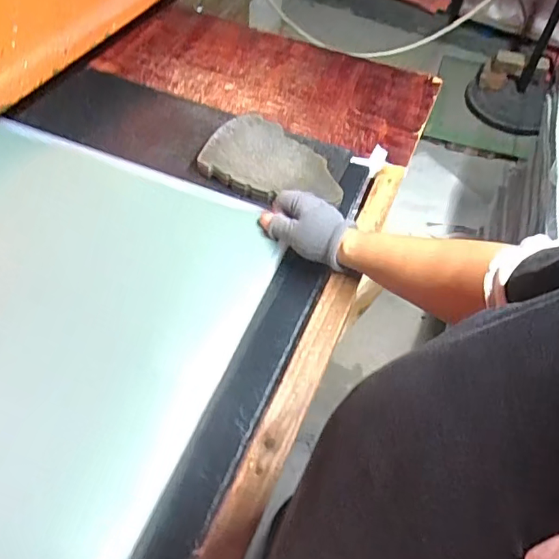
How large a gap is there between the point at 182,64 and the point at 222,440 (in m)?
0.640

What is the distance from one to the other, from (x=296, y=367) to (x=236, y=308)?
0.461ft

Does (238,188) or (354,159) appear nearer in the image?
(238,188)

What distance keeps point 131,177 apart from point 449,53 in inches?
79.67

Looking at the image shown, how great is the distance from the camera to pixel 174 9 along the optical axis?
0.911m

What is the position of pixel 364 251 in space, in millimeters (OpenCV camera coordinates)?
(86, -27, 505)

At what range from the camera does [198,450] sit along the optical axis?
17.38 inches

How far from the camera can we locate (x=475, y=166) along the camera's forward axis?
2.015 metres

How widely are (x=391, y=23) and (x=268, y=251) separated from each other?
2462mm

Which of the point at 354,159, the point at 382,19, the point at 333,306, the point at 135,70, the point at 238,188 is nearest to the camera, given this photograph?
the point at 333,306

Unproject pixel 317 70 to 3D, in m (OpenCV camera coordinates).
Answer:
(0.062, -0.340, 0.833)

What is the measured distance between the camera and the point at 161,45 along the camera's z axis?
852 mm

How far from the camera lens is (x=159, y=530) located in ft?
1.320

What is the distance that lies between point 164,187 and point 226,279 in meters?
0.136

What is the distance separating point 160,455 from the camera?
0.550 m

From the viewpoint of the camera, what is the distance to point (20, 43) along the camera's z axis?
2.021 feet

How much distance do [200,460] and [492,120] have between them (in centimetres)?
195.6

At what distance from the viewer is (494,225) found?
150.0 centimetres

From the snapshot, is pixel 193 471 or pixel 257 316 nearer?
pixel 193 471

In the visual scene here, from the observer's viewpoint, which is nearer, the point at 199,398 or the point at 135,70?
the point at 199,398

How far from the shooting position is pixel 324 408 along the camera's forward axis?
4.717ft

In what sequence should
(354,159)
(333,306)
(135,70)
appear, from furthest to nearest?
(135,70)
(354,159)
(333,306)

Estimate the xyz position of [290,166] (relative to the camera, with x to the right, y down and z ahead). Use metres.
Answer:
(0.014, -0.143, 0.643)
